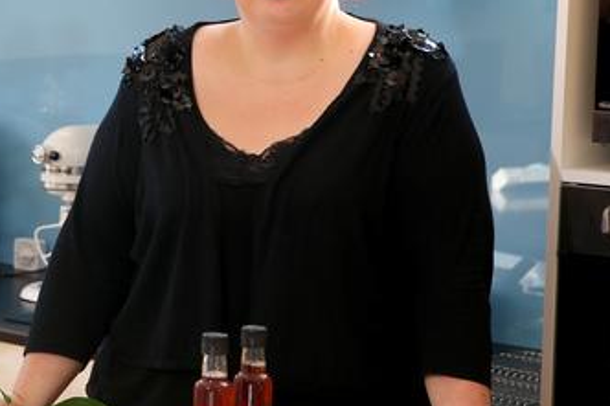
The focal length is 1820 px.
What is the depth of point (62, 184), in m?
3.75
